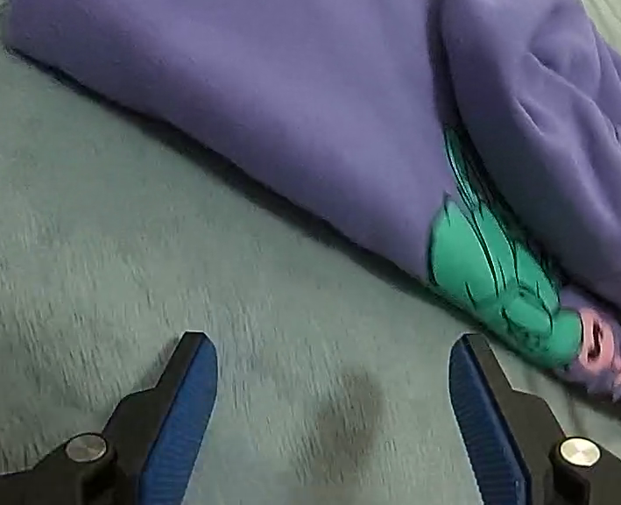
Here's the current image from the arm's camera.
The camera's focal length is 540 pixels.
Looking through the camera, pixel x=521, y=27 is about 199 mm away.
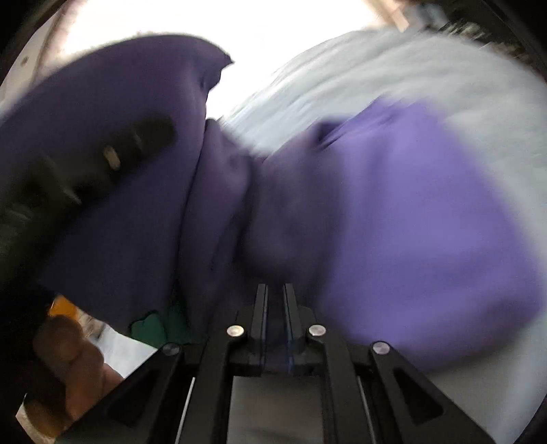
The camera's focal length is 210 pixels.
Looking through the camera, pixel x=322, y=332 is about 71 mm away.
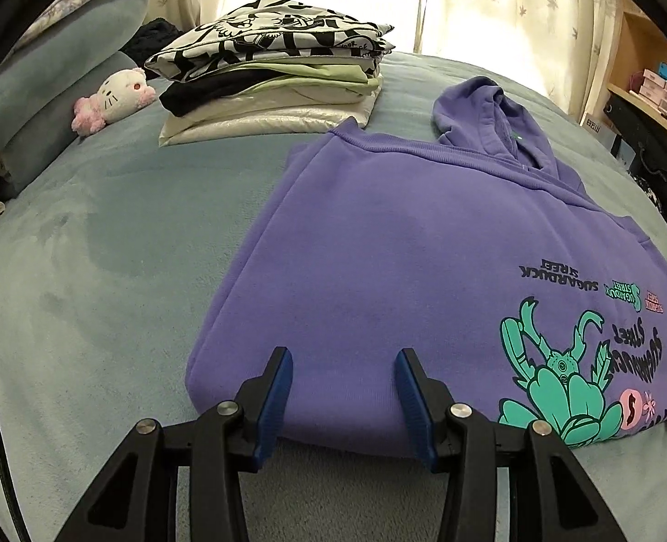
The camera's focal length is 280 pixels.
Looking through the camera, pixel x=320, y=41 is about 249 mm away.
